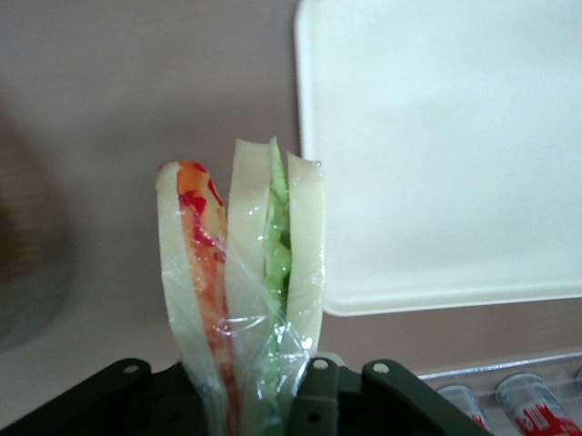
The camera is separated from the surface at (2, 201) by 27 cm.
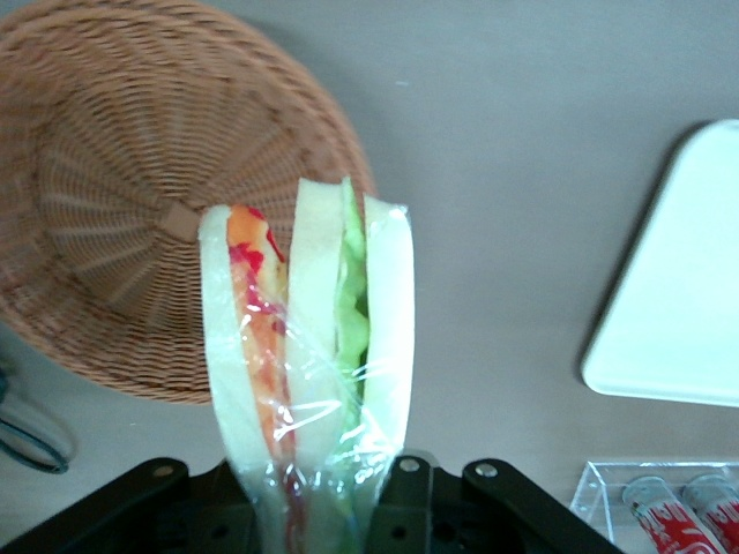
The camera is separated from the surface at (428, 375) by 44 cm.
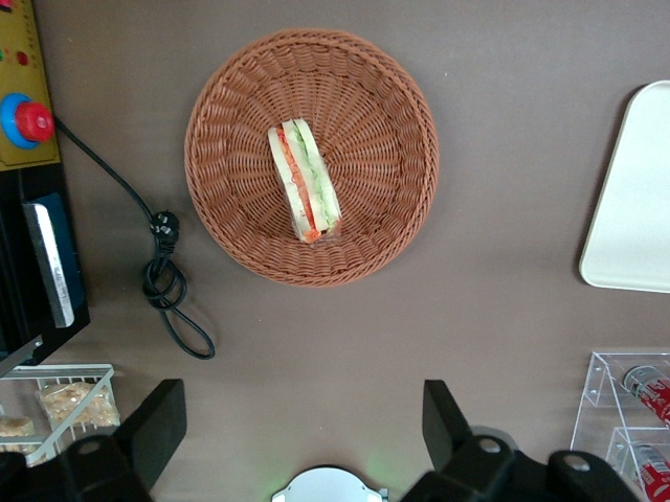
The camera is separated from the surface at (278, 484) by 70 cm.
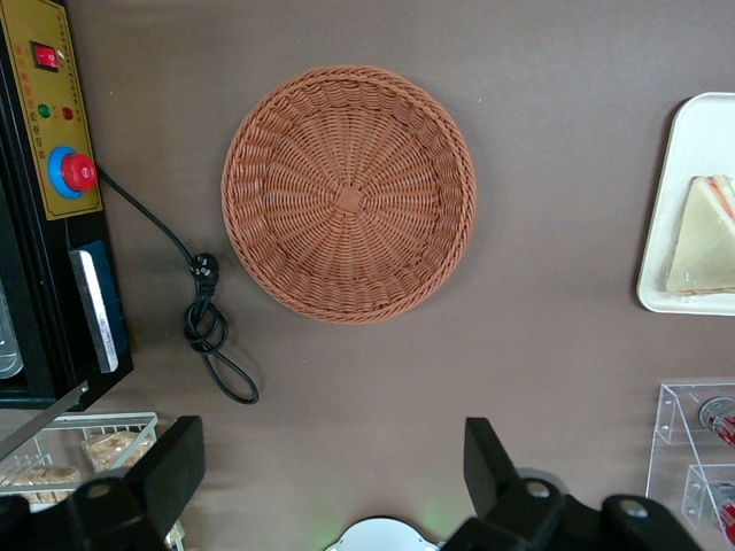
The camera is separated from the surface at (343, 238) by 57 cm.
